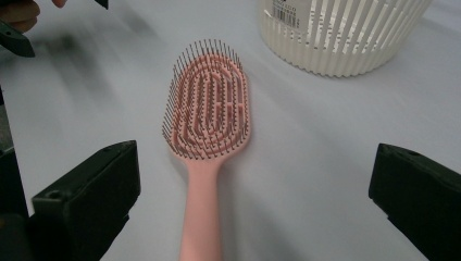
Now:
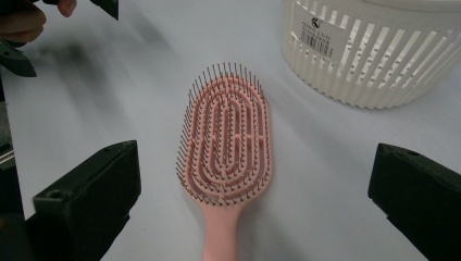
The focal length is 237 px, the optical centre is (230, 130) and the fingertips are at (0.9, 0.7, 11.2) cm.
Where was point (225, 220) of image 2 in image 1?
[207, 171]
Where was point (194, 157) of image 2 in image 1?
[179, 123]
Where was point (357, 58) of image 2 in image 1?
[319, 26]
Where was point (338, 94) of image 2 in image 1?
[309, 64]
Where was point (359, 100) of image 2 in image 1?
[328, 69]
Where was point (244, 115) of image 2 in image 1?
[224, 86]
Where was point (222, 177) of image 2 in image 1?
[204, 137]
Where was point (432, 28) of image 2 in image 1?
out of view
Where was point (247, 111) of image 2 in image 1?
[227, 83]
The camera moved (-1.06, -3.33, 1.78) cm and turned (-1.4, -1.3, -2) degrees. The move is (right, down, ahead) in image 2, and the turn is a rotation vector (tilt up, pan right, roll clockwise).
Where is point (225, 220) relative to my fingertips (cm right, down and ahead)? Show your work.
In image 1: (207, 171)
Lens distortion: small
With the camera's turn undone = (207, 171) rotated by (1.4, 1.3, 2) degrees = (211, 164)
Parallax in y = 164 - 220 = -56 px
Pixels from centre = 164 - 130 = 34 px
Depth = (focal length × move down - pixels from centre × move ahead) / parallax = (237 × (-3.33) - 34 × 1.78) / (-56) = (-789.21 - 60.52) / (-56) = -849.73 / (-56) = 15.2 cm
Right of the camera = (x - centre x) × depth / focal length = (225 - 230) × 15.2 / 237 = -0.3 cm
Down from the camera = (y - centre y) × depth / focal length = (220 - 130) × 15.2 / 237 = 5.8 cm
From the fingertips = (right, down, depth) - fingertips = (-0.3, 5.8, 15.2) - (0.9, 0.7, 11.2) = (-1.2, 5.1, 4.0) cm
Between the fingers? no
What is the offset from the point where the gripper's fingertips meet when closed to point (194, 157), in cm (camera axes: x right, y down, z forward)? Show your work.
In image 1: (179, 123)
Lens distortion: small
With the camera's turn undone = (179, 123) rotated by (1.4, 1.3, 2) degrees = (185, 116)
Parallax in y = 116 - 157 = -41 px
Pixels from centre = 116 - 130 = -14 px
Depth = (focal length × move down - pixels from centre × move ahead) / parallax = (237 × (-3.33) - (-14) × 1.78) / (-41) = (-789.21 - (-24.92)) / (-41) = -764.29 / (-41) = 18.6 cm
Right of the camera = (x - centre x) × depth / focal length = (194 - 230) × 18.6 / 237 = -2.8 cm
Down from the camera = (y - centre y) × depth / focal length = (157 - 130) × 18.6 / 237 = 2.1 cm
From the fingertips = (right, down, depth) - fingertips = (-2.8, 2.1, 18.6) - (0.9, 0.7, 11.2) = (-3.7, 1.4, 7.4) cm
Between the fingers? no
